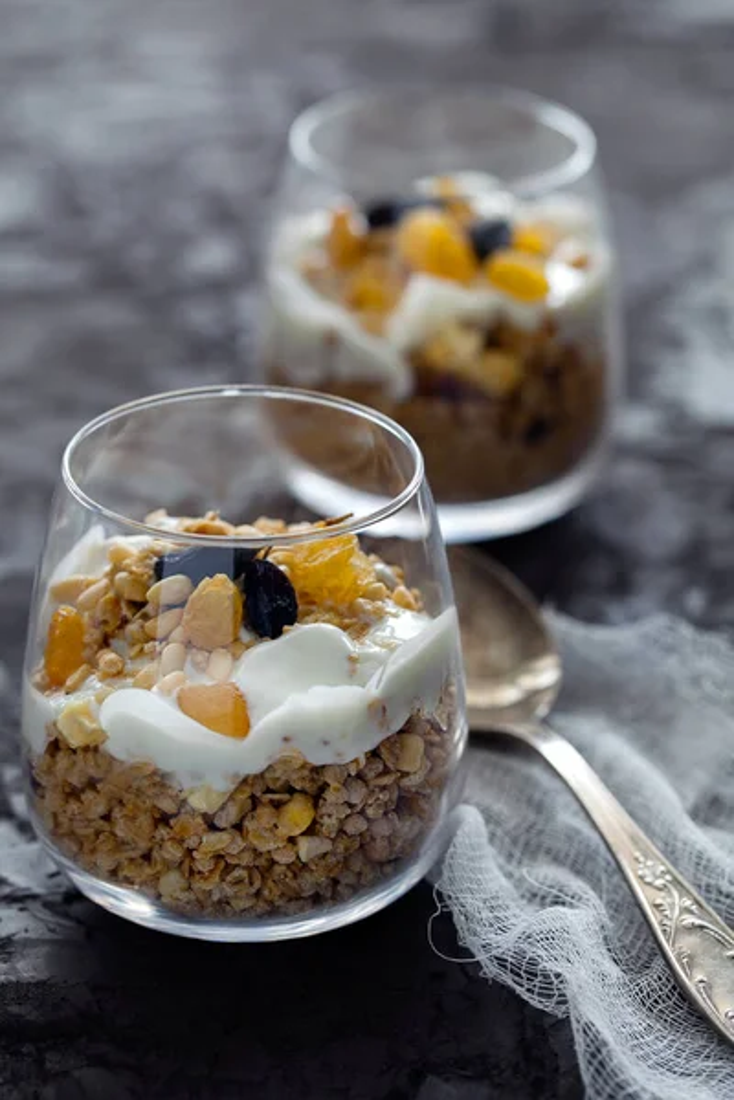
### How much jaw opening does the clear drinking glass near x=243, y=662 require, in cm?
about 7.7cm

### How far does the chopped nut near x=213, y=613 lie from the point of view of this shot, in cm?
about 44.8cm

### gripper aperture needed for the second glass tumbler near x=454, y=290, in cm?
about 8.8cm

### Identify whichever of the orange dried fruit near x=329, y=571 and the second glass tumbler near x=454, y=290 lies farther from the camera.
the second glass tumbler

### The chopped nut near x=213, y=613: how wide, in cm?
about 1.0cm

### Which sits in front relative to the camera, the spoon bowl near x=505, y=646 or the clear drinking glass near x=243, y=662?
the clear drinking glass

